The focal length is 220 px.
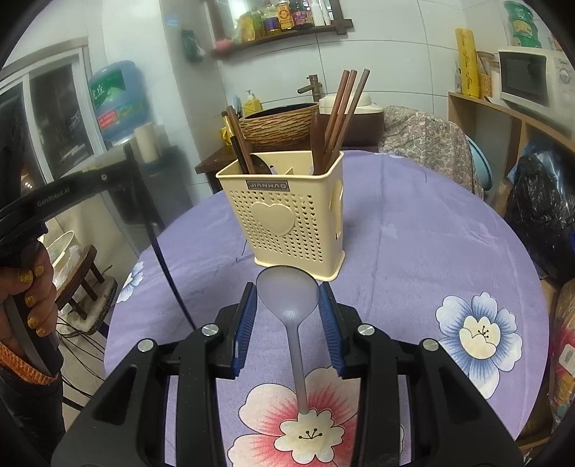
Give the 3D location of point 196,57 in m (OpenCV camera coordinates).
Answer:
(-0.447, -0.858, 0.755)

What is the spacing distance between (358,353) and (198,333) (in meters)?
0.062

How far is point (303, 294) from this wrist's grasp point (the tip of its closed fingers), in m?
0.009

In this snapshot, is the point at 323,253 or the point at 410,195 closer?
the point at 323,253

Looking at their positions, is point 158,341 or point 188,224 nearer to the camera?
point 158,341

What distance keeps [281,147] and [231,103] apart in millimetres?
609

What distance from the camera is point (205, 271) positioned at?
13.68 inches

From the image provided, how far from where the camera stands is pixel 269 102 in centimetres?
109.5

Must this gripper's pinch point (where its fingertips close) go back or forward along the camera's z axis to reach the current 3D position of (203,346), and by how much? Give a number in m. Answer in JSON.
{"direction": "back", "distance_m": 0.061}

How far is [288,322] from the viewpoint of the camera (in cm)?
11.7

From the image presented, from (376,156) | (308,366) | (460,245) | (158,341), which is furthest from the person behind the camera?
(376,156)

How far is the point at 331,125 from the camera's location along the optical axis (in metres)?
0.219

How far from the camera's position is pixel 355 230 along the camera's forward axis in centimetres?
35.6

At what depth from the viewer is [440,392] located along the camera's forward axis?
0.041 metres

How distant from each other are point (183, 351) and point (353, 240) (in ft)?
1.018

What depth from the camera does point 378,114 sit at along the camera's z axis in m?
0.618

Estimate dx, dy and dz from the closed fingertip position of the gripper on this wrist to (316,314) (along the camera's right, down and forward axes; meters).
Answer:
(0.034, 0.062, 0.124)

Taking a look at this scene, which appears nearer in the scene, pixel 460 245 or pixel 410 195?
pixel 460 245

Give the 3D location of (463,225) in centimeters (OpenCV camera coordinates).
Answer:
(31.0, -1.3, 29.9)

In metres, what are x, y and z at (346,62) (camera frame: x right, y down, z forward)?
(0.305, -0.873, 0.856)

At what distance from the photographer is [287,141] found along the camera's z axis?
0.825 meters

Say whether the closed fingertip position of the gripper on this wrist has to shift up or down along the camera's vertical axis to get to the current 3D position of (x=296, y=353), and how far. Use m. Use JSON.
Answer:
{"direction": "down", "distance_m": 0.032}

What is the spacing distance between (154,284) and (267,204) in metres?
0.273

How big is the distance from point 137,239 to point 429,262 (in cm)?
130.5

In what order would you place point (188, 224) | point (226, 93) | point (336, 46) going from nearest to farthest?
point (188, 224)
point (336, 46)
point (226, 93)

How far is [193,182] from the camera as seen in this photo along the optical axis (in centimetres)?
106.7

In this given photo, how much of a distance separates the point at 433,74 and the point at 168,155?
1.398 metres
